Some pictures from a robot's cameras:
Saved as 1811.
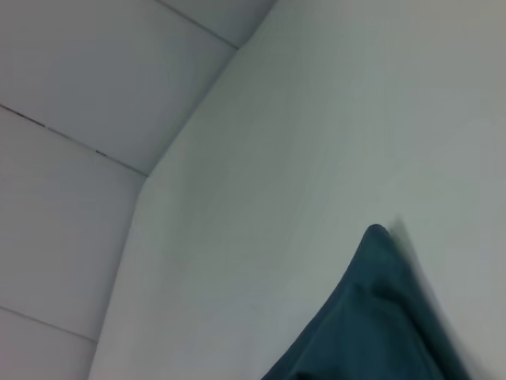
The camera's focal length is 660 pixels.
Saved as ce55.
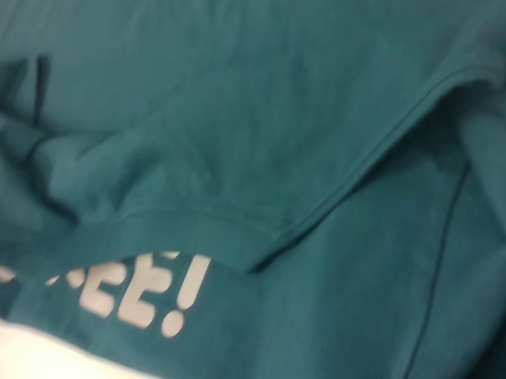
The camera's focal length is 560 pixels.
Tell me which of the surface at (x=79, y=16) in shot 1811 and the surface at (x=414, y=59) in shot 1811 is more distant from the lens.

surface at (x=79, y=16) in shot 1811

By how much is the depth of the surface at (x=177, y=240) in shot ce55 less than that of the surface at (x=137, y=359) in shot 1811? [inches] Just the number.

21.8

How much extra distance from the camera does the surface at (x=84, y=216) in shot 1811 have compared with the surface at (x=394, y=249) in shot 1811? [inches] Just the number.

32.8

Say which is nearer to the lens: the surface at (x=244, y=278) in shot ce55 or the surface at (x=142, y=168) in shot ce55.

surface at (x=244, y=278) in shot ce55

